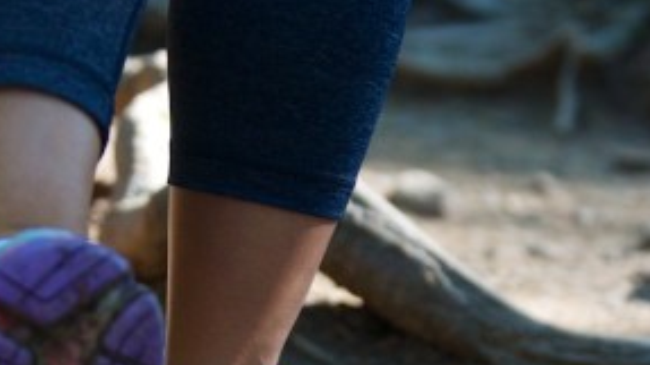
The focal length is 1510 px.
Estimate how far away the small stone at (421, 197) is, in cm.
457.6
